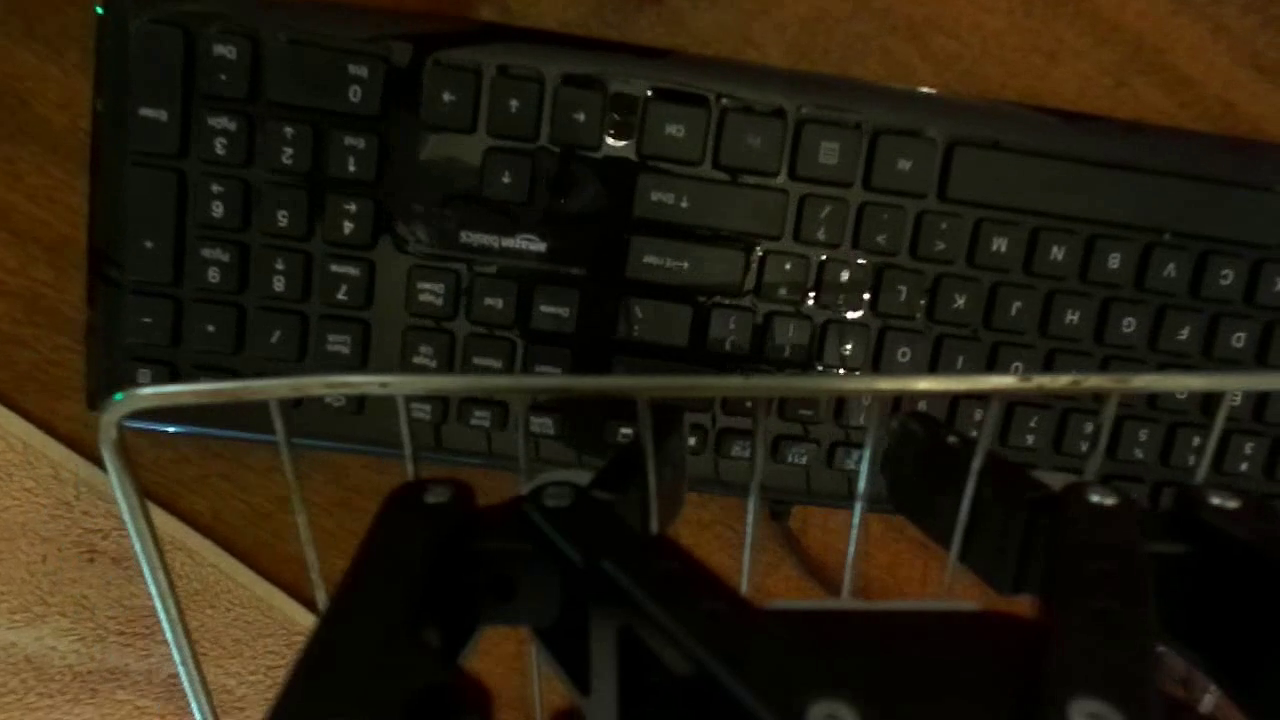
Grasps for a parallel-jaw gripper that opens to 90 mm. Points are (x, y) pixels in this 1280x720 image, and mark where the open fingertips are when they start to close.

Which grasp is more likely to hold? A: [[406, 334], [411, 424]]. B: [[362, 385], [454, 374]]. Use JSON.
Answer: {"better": "A", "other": "too_narrow"}

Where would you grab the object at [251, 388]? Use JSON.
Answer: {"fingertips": [[416, 327], [428, 439]]}

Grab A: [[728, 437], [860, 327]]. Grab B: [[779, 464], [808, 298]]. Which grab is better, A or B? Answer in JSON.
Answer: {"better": "B", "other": "slips"}

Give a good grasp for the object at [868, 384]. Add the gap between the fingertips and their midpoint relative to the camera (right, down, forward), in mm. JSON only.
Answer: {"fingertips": [[795, 427], [800, 338]], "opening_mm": 29, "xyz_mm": [50, 7, 235]}

